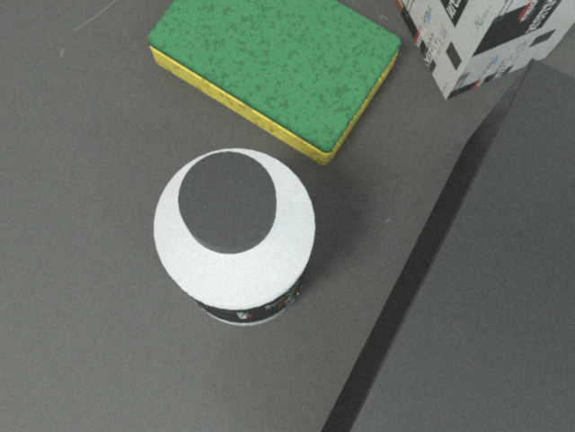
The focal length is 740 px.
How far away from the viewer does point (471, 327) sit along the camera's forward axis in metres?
0.247

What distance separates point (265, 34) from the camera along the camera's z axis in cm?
34.7

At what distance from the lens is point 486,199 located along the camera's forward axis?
0.256 meters

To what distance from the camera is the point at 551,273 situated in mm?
251

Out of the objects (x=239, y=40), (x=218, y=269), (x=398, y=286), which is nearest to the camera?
(x=218, y=269)

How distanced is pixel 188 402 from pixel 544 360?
0.163 meters

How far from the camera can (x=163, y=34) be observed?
34.6 centimetres

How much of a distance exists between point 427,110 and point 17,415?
24.1cm

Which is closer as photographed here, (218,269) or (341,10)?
(218,269)

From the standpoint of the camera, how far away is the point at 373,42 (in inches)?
13.65

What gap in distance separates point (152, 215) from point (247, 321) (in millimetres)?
74

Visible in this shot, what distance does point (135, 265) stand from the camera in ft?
1.142

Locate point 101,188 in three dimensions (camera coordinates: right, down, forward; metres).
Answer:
(-0.090, -0.013, 0.356)

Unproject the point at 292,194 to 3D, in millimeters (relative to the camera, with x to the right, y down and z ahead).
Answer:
(2, -7, 254)

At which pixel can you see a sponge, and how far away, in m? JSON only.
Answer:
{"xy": [279, 63], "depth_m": 0.344}

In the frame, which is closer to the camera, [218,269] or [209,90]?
[218,269]

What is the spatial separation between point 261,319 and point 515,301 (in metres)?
0.118

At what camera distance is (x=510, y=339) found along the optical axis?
246 millimetres
